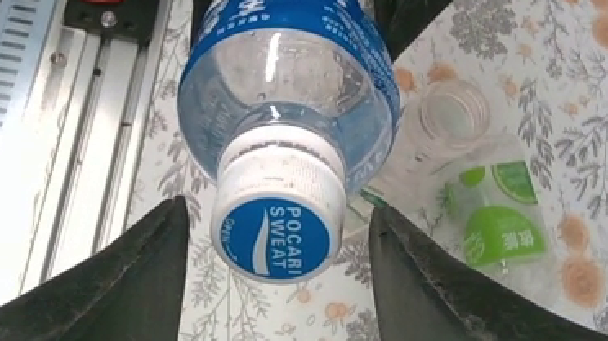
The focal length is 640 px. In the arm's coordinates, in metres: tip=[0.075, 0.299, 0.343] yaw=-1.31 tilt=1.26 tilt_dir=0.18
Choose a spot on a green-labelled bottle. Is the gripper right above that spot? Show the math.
Green-labelled bottle: at (496, 212)
Going straight down, the gripper lands at: (278, 218)
Error right in the picture ≈ 0.233 m
Error up in the picture ≈ 0.090 m
Picture right, in the arm's axes = (cos(yaw), sin(yaw)) = (cos(-1.31), sin(-1.31)) = (0.258, -0.966)
Picture up, in the arm's axes = (-sin(yaw), cos(yaw)) = (0.966, 0.258)
Move = error right × picture right + error up × picture up = 0.233 × (0.258, -0.966) + 0.090 × (0.966, 0.258) = (0.147, -0.202) m
Target = tip + move = (0.075, 0.299) + (0.147, -0.202) = (0.222, 0.097) m
Length of the move = √(0.147² + (-0.202)²) = 0.250 m
Lined up (within 0.02 m)? 0.250 ≥ 0.02, so no
